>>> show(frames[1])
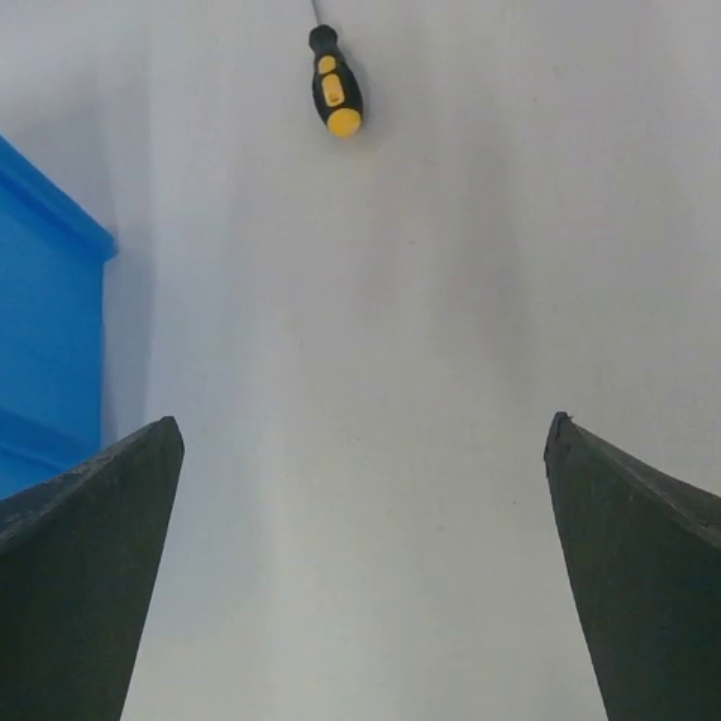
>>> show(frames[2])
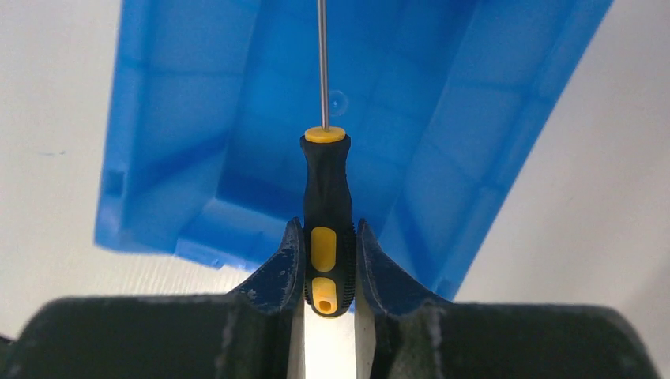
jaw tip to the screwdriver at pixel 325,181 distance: 1.5 inches
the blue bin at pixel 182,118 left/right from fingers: left: 3.0 inches
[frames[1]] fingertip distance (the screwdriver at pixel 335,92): 9.3 inches
